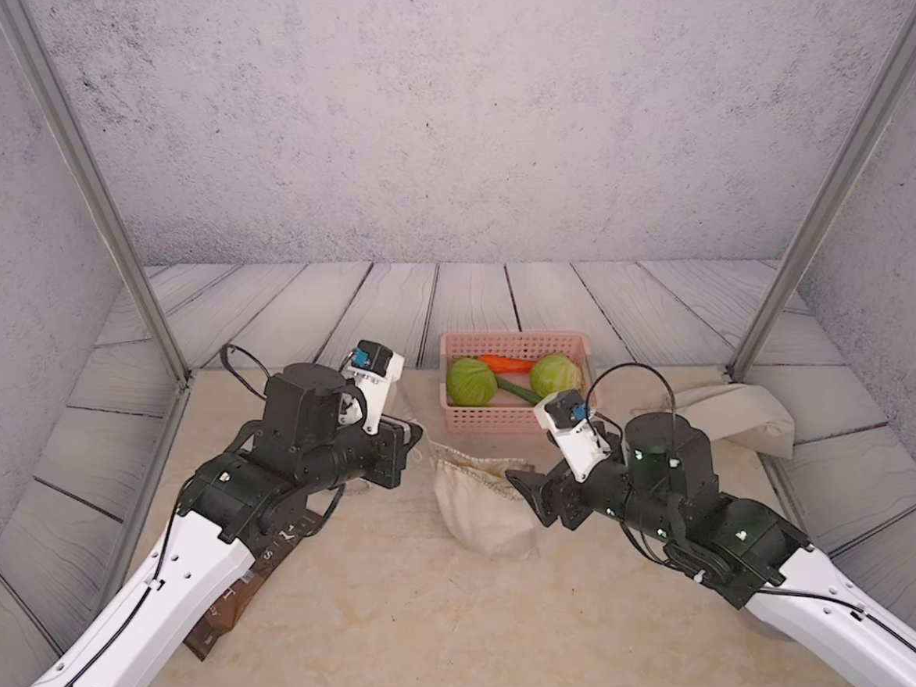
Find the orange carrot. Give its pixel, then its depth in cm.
(499, 363), 122.0 cm
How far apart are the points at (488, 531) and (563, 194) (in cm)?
57.2
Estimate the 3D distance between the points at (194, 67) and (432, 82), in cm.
34.0
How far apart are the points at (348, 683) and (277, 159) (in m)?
0.80
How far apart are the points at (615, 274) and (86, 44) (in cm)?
90.5
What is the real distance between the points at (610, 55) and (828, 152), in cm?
39.8
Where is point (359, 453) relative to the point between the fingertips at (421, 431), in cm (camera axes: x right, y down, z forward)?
-6.2, 1.9, -10.8
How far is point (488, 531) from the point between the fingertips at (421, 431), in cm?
20.8
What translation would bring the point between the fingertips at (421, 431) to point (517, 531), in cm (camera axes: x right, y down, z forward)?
13.1, 14.1, 11.7
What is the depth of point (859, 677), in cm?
44.8
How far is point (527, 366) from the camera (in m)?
1.20
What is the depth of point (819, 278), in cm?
101.7
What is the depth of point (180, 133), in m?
0.91
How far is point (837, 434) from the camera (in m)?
0.98
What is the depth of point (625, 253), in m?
1.06
